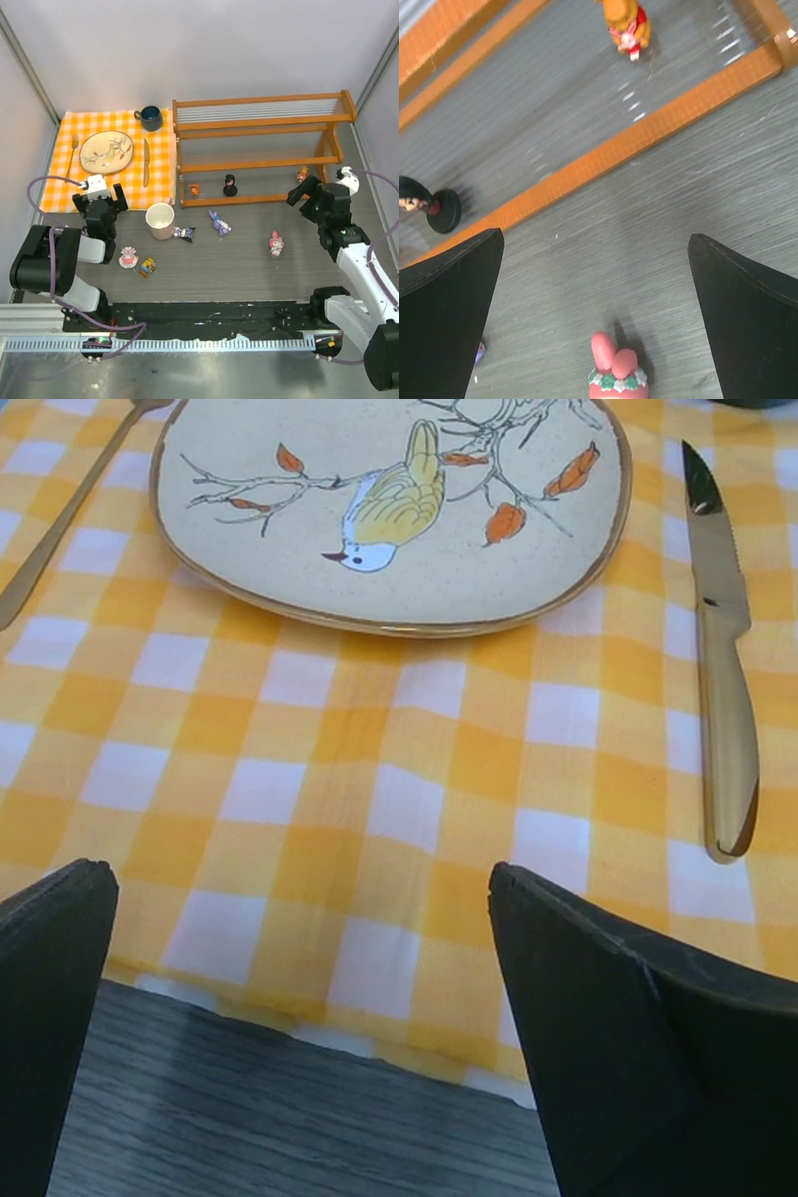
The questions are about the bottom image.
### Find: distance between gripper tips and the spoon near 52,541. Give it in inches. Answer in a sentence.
From the end effector fingertips to the spoon near 52,541 it is 8.5 inches.

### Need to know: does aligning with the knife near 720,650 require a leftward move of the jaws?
No

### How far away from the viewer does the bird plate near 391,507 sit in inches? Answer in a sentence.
The range from the camera to the bird plate near 391,507 is 10.8 inches.

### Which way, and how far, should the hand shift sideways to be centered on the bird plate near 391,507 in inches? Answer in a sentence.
With respect to the gripper tips, the lateral displacement of the bird plate near 391,507 is 1.5 inches right.

